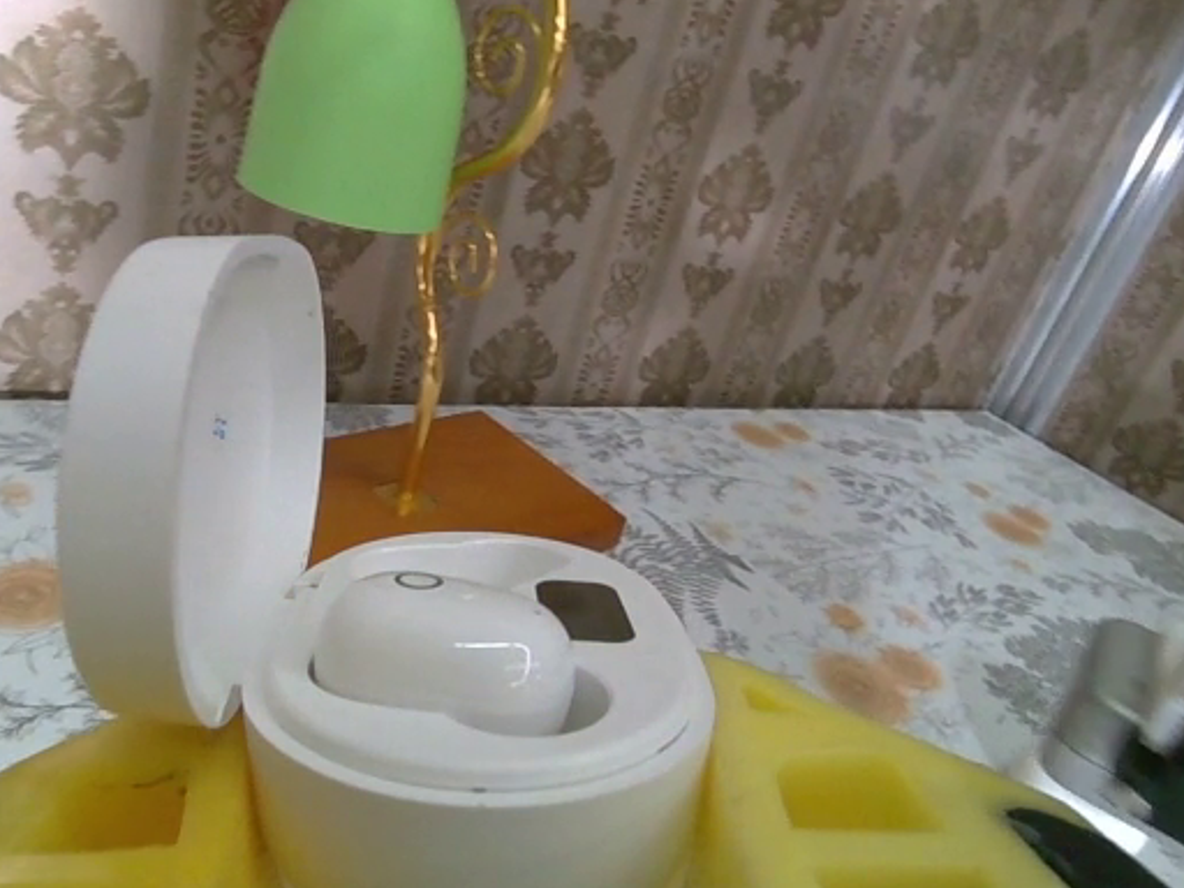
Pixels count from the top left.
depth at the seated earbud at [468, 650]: 3in
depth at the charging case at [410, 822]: 2in
